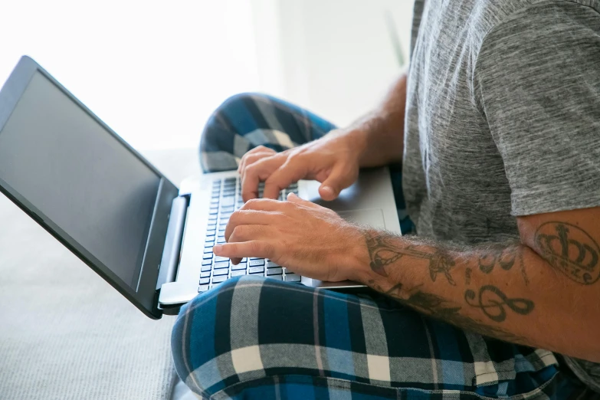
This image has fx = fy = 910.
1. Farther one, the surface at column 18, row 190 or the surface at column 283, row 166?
the surface at column 283, row 166
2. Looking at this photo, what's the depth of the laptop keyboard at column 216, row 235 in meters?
1.35 m
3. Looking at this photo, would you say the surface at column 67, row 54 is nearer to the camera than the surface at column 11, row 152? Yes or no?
no
